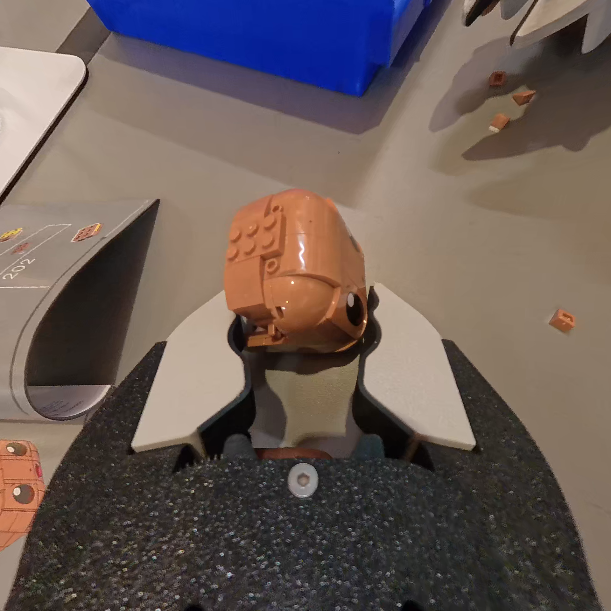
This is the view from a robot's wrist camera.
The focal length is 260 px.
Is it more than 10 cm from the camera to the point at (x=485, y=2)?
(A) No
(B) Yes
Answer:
(B) Yes
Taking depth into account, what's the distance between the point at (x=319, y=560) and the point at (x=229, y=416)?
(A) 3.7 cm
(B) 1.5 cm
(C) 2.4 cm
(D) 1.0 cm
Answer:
(A) 3.7 cm
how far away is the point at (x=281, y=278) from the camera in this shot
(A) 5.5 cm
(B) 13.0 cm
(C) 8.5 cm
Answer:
(C) 8.5 cm
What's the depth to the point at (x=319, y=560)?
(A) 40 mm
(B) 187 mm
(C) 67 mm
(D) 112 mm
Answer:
(A) 40 mm
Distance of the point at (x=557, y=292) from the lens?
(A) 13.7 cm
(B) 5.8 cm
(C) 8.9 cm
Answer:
(A) 13.7 cm
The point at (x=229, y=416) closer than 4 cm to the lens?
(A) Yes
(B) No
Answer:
(B) No
